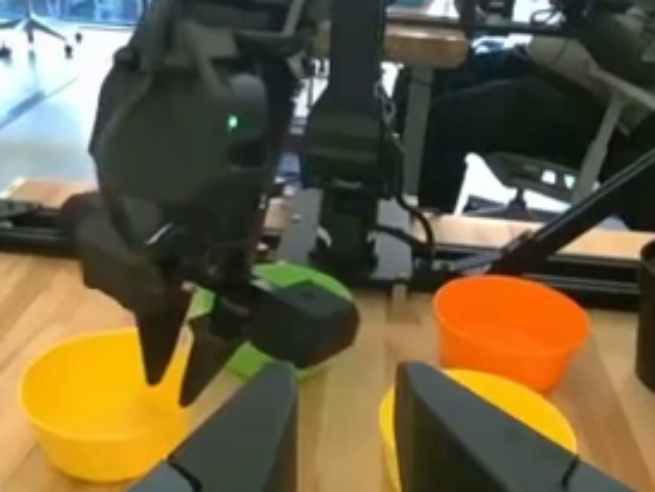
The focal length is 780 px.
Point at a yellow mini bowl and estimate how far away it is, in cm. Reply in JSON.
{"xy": [87, 440], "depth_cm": 45.9}
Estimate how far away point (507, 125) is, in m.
2.457
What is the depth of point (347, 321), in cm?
42.4
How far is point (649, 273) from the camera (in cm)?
57.3
